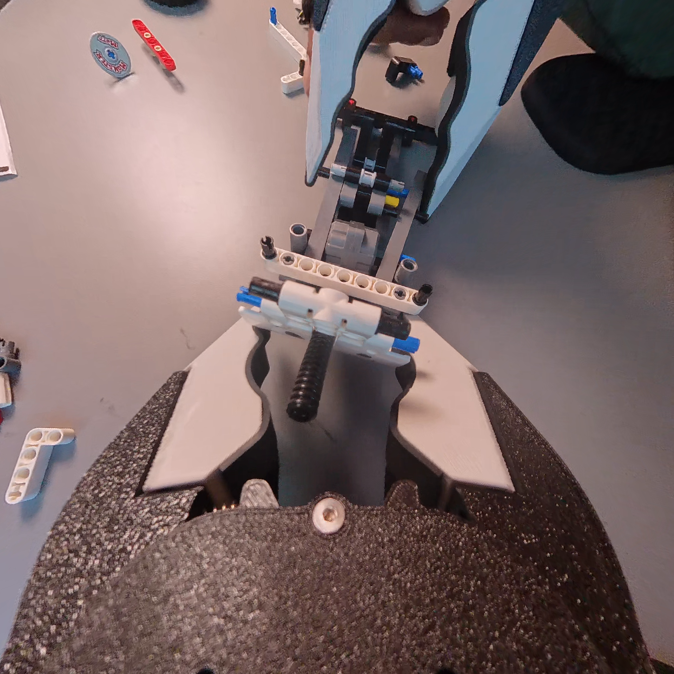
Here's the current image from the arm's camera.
<question>What distance is the point at (365, 437) from the camera at?</question>
<answer>Approximately 6.2 in.</answer>
<question>What distance is the point at (207, 307) from the camera at?</question>
<answer>Approximately 6.6 in.</answer>
<question>What distance is the point at (53, 528) from the camera at?</question>
<answer>Approximately 4.5 in.</answer>
<question>What distance is the point at (656, 608) from the camera at?</question>
<answer>Approximately 5.8 in.</answer>
